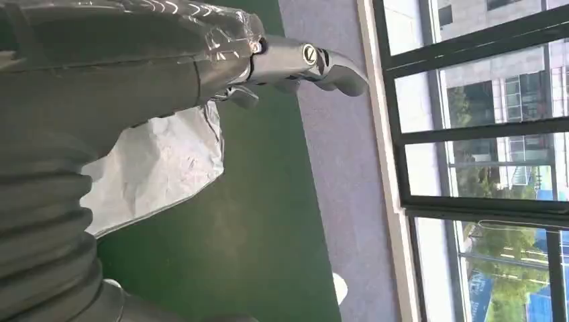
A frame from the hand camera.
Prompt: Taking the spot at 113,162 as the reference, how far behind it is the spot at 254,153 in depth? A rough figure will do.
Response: About 1 foot

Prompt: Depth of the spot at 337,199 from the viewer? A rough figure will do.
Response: About 6 feet

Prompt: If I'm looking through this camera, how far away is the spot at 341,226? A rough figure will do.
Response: About 6 feet

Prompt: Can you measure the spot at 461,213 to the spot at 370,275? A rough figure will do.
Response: About 3 feet

